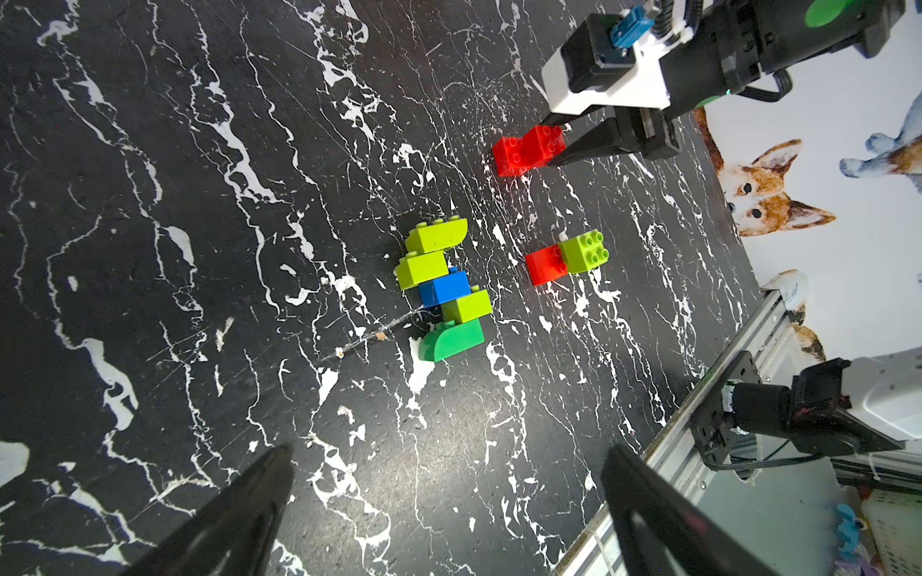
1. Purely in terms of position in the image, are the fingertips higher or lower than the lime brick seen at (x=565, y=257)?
lower
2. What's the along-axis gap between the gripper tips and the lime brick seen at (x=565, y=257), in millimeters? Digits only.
230
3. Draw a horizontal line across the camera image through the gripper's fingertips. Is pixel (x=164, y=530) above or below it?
below
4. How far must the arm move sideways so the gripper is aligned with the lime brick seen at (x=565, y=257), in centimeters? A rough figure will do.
right: 11
